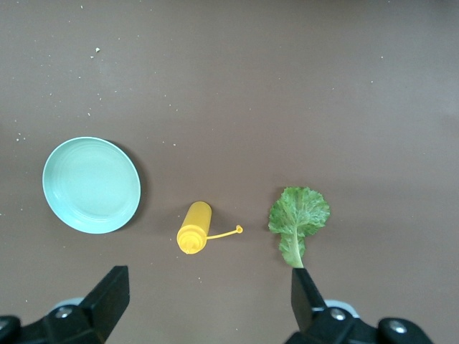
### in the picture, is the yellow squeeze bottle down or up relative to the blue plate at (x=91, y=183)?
down

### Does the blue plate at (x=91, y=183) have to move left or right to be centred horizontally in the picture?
right

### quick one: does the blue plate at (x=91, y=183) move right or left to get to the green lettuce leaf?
right

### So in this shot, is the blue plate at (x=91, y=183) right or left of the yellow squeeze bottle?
left

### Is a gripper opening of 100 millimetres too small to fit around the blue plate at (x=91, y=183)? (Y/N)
Y

